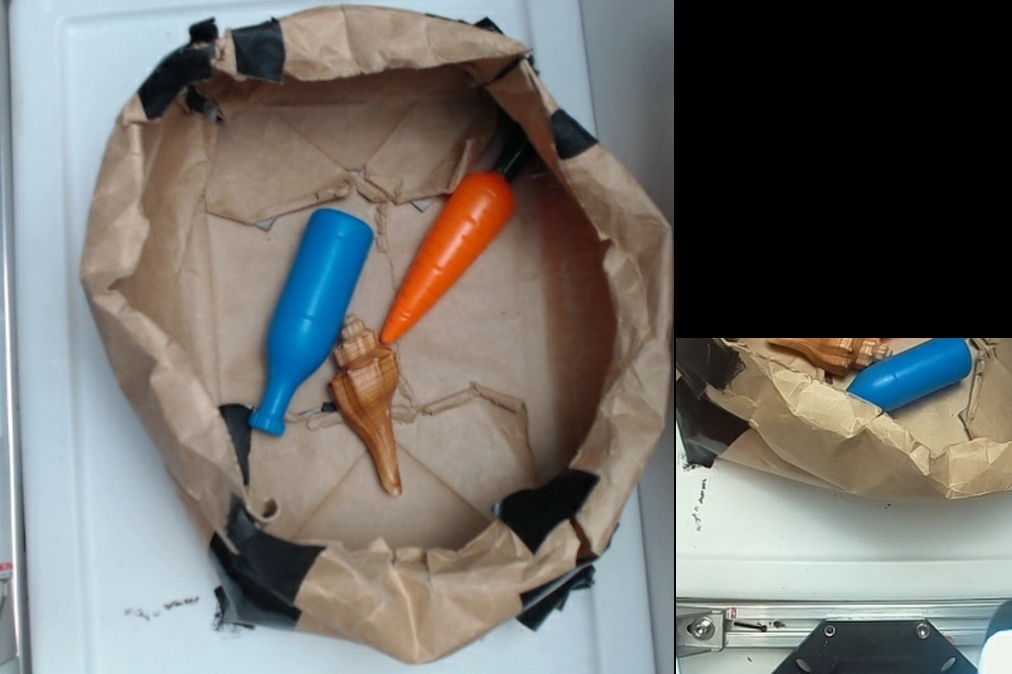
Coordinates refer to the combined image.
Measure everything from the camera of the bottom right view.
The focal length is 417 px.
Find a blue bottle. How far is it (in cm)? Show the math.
Pixel: (916, 371)
Edges: (901, 352), (921, 399)
Size in pixels = √((921 - 901)² + (399 - 352)²) = 51 px
Real size ≈ 3.4 cm
Depth = focal length · real size / size in pixels = 417 · 3.4 / 51 = 27.8 cm
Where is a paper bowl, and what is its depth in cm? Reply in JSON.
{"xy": [811, 421], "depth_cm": 18.2}
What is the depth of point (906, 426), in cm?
29.1
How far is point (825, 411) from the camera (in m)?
0.18
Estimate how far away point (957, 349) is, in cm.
26.8
